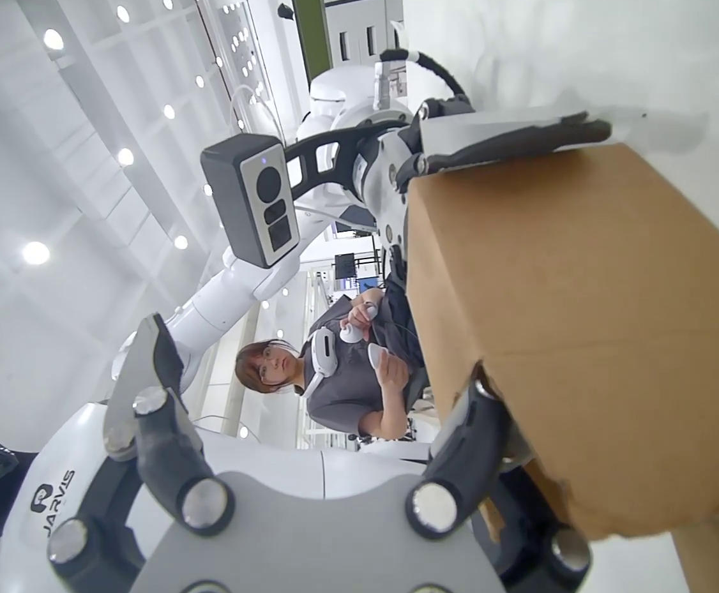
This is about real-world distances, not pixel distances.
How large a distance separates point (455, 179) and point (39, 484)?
54.0cm

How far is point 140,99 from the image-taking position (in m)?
4.175

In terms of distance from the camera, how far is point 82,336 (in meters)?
3.692

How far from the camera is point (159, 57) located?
14.660 ft

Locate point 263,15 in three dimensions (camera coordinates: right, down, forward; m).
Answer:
(-1.746, -5.170, 5.035)

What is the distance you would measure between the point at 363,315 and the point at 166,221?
17.539 feet

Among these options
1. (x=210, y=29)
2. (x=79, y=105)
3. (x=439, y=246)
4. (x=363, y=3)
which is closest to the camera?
(x=439, y=246)

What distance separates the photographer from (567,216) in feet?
0.310

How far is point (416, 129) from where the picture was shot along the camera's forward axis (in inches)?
5.53

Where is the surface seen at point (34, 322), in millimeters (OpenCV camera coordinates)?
(-3968, 318, 3172)

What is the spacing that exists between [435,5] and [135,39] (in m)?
6.380

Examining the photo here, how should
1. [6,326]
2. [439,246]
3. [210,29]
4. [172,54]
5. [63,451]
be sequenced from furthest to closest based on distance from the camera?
[210,29] → [172,54] → [6,326] → [63,451] → [439,246]

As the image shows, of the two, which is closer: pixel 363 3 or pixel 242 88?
pixel 363 3

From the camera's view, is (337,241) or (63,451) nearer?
(63,451)

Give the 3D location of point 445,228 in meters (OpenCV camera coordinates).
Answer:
(0.027, -0.022, 0.099)

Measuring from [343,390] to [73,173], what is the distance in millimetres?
4990

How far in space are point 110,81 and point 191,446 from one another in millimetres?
5935

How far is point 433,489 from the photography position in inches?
2.28

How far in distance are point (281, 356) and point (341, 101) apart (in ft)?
3.170

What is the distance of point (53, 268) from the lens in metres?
3.412

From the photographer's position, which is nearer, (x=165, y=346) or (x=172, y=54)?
(x=165, y=346)

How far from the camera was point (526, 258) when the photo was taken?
0.292ft

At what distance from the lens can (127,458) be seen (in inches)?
2.82
